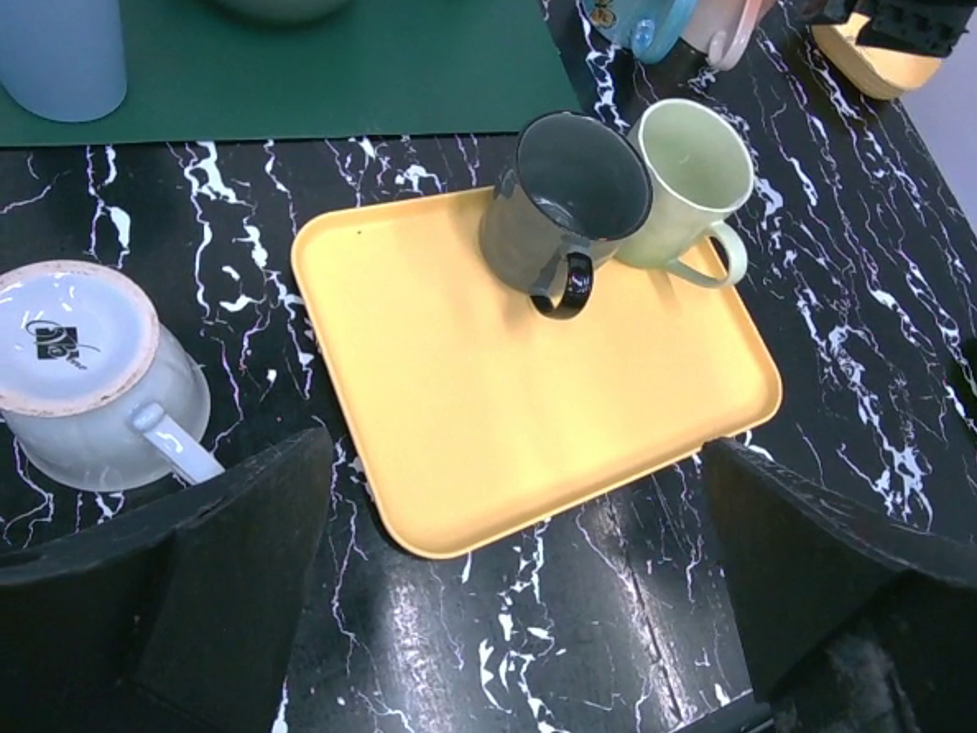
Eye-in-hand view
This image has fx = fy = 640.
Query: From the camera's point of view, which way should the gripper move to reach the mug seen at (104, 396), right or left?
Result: left
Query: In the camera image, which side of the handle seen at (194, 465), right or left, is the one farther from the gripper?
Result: left
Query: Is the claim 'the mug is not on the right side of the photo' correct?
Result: yes
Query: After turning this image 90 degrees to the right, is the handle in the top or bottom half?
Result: top
